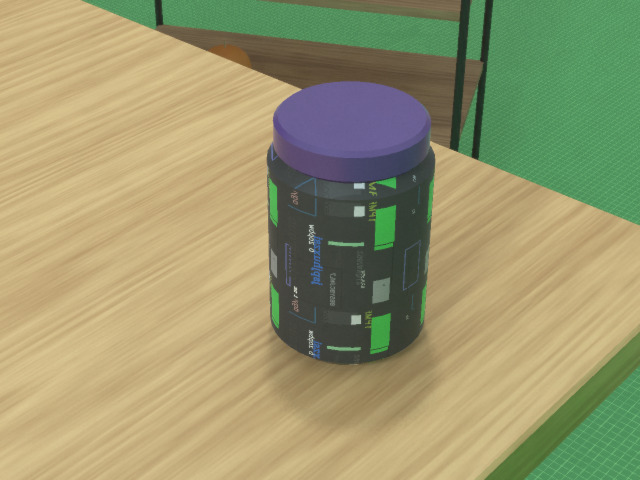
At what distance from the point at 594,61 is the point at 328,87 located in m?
1.867

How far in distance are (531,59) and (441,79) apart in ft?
1.975

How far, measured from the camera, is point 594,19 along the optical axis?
2458 mm

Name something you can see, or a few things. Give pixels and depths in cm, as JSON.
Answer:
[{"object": "jar", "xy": [349, 221], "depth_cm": 48.5}]

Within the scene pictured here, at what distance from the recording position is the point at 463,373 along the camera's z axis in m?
0.531

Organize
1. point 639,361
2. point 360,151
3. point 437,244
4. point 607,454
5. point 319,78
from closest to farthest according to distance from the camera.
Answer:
1. point 360,151
2. point 639,361
3. point 437,244
4. point 607,454
5. point 319,78

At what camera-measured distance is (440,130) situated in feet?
5.311

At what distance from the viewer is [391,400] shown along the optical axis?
51.5 centimetres

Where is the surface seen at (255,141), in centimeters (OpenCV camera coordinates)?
(-3.8, -5.9, 70.7)

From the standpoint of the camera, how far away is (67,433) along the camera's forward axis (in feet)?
1.630

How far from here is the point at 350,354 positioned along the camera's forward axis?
524 millimetres

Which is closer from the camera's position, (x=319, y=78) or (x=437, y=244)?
(x=437, y=244)

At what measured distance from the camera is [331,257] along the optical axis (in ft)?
1.628

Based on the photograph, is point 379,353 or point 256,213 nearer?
point 379,353

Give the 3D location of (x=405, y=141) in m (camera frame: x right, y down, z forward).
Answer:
(0.035, -0.040, 0.479)

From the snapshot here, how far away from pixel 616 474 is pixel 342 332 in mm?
941

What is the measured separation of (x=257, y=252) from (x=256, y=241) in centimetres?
1.0

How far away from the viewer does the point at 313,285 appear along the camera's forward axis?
50.7 centimetres
